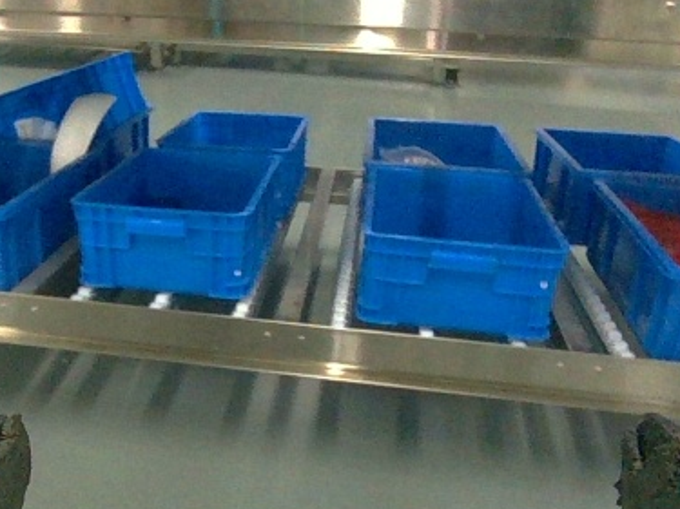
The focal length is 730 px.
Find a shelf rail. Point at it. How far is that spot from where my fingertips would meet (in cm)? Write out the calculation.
Where the fingertips would meet: pixel (317, 448), depth ≈ 10.1 cm
Shelf rail: pixel (383, 354), depth ≈ 118.1 cm
Ahead = object depth − fingertip depth = 118.1 − 10.1 = 108.0 cm
Right of the fingertips ≈ 20.3 cm
Down from the fingertips ≈ 9.2 cm
Straight-line distance = √(ahead² + right² + down²) = √(108.0² + 20.3² + 9.2²) = 110.3 cm
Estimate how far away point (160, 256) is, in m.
1.26
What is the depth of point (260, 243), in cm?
138.4
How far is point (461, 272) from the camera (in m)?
1.16
